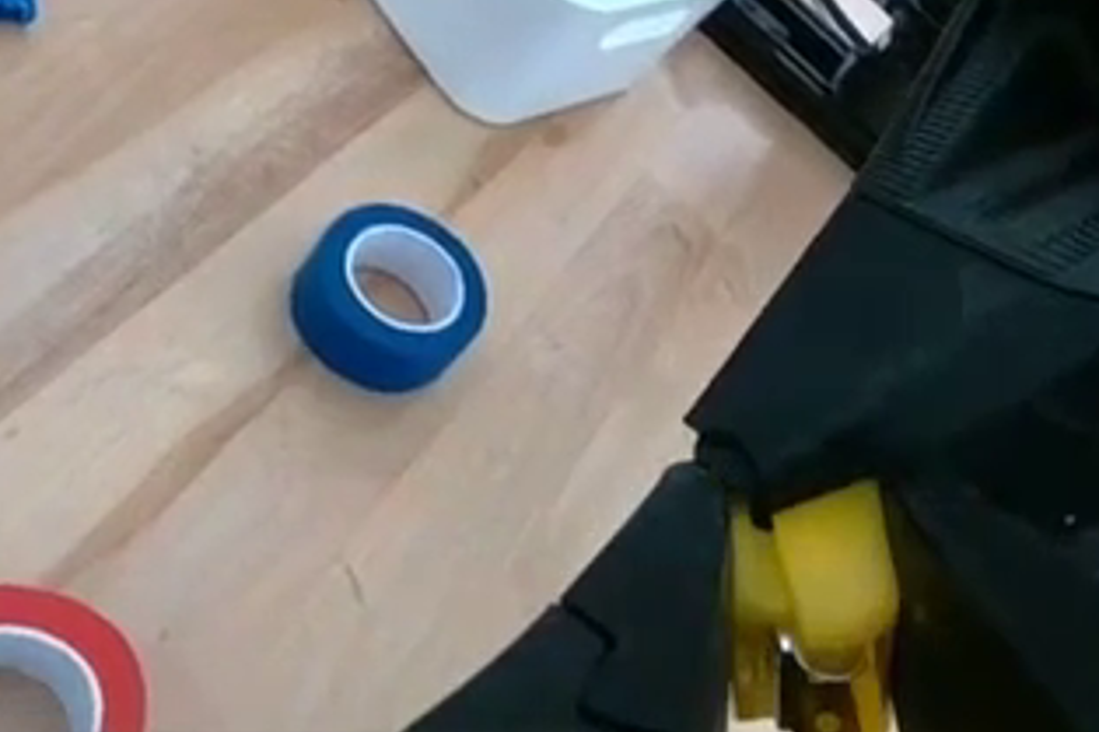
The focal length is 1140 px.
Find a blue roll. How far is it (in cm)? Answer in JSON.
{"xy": [390, 355], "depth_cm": 36.5}
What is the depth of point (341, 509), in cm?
34.7
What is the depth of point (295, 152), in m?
0.41
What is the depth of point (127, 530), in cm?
30.7
